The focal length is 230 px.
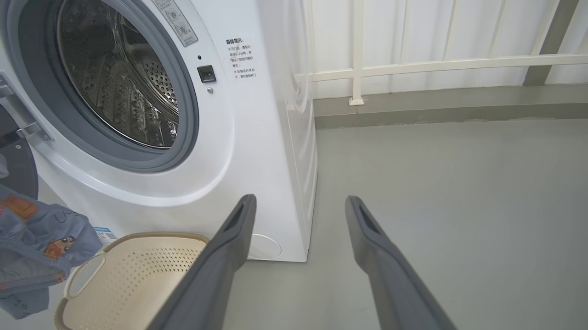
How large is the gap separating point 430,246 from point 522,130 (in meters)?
0.683

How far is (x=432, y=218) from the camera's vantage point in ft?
1.864

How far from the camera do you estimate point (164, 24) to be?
0.278 metres

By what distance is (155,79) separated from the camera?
60.4 cm

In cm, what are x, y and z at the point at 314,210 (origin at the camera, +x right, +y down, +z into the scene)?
(6.3, 13.3, 65.7)

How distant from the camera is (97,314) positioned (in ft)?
1.487

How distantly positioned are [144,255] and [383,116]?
956mm

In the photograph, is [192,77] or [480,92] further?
[480,92]

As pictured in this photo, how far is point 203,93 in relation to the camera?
0.327 m

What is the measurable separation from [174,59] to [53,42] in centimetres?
29.4

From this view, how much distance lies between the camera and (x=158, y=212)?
0.486 metres

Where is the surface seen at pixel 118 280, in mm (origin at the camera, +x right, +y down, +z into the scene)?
(-410, 273, 515)

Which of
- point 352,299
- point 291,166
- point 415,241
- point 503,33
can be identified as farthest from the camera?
point 503,33

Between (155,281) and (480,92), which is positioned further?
(480,92)

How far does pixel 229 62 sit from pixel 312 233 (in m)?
0.461

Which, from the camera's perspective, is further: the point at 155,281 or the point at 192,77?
the point at 155,281

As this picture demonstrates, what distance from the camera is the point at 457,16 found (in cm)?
84.4

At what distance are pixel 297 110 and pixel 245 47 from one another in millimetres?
173

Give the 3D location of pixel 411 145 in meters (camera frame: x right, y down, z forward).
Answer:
(0.439, -0.071, 0.833)

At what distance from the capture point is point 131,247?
530mm

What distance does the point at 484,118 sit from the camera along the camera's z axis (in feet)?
2.921

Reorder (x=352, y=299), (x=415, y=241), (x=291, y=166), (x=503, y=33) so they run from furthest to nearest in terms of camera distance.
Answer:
1. (x=503, y=33)
2. (x=415, y=241)
3. (x=352, y=299)
4. (x=291, y=166)

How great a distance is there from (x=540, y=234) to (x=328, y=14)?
0.952 metres
